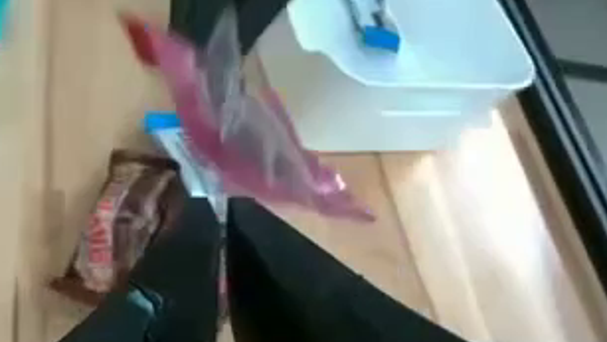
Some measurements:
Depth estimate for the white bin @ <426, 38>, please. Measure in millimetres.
485
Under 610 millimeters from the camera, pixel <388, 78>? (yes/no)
Yes
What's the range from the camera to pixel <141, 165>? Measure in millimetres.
340
